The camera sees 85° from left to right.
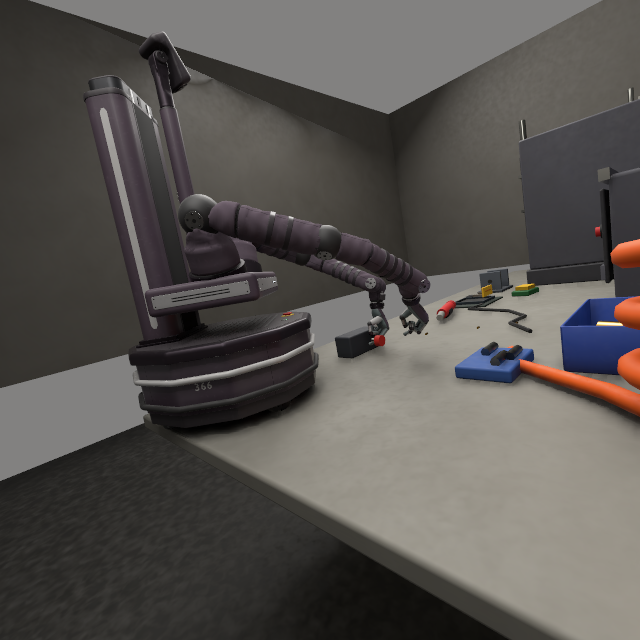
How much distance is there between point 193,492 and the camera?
6.763ft

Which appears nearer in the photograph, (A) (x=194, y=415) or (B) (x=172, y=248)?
(A) (x=194, y=415)

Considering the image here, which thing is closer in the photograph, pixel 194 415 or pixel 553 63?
pixel 194 415

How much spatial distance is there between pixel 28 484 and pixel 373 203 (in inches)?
192.58

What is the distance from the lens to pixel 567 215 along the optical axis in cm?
240.8

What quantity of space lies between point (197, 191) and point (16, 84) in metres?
1.35

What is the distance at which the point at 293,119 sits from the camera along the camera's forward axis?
414.6 cm

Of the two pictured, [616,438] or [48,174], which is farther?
[48,174]

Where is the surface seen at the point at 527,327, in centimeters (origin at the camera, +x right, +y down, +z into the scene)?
(88.8, 3.2, 150.3)

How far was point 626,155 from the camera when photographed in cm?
214.0

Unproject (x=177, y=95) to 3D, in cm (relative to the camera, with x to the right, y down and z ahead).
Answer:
(-129.4, -203.9, 318.8)

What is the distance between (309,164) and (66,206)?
8.762 ft

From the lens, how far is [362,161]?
5.03 m

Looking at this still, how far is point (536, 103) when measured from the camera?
4.18 m

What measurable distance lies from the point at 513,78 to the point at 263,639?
18.621ft

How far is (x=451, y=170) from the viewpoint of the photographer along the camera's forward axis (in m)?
5.03

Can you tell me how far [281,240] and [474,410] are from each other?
0.65m

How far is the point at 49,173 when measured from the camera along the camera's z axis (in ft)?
8.29

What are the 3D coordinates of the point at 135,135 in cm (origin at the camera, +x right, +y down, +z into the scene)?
(-54.3, -54.3, 103.4)

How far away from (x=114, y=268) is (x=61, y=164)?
0.81 meters

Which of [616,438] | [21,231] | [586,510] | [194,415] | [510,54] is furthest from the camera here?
[510,54]

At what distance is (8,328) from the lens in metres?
2.35

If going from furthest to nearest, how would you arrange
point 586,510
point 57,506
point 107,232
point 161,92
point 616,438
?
point 107,232, point 57,506, point 161,92, point 616,438, point 586,510
